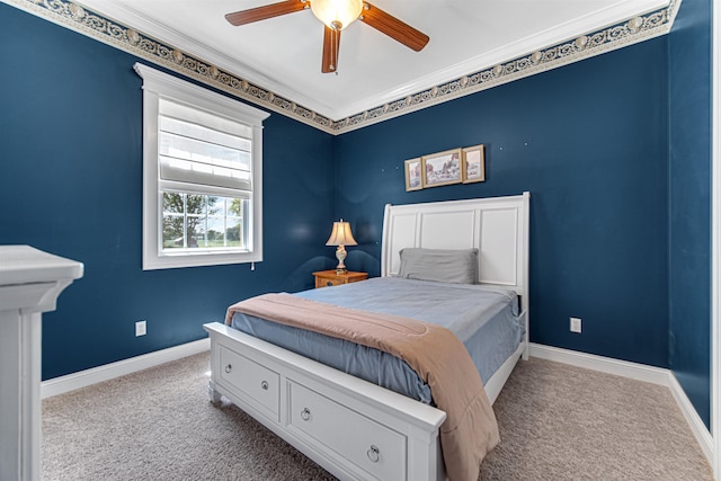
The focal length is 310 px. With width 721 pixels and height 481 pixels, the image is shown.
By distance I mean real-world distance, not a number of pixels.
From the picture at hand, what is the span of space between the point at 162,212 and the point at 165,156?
0.50 metres

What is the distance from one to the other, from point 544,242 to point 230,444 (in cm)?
284

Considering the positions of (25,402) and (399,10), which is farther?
(399,10)

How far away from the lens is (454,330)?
1534mm

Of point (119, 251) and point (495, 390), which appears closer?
point (495, 390)

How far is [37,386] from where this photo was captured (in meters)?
0.41

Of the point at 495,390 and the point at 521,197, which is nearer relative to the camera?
the point at 495,390

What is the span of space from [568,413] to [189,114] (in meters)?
3.79

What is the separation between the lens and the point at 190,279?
9.48 ft

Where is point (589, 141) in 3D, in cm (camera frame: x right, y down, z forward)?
(193, -84, 260)

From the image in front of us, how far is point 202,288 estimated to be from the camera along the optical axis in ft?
9.73

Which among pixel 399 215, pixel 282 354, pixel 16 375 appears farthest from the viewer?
pixel 399 215

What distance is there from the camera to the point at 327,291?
2.46m

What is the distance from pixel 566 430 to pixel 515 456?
1.42ft

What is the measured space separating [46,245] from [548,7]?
409cm

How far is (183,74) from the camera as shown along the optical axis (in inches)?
111

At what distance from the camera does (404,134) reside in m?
3.75

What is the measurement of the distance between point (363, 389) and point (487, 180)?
255 cm

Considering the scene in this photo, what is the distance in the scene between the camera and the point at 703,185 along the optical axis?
1.69m

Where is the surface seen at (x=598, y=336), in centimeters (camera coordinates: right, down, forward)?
(196, 79, 254)

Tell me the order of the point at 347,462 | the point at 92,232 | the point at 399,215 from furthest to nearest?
1. the point at 399,215
2. the point at 92,232
3. the point at 347,462

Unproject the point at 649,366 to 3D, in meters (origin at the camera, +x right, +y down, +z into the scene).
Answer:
(2.19, 0.96, 2.34)

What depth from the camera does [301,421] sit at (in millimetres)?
1537
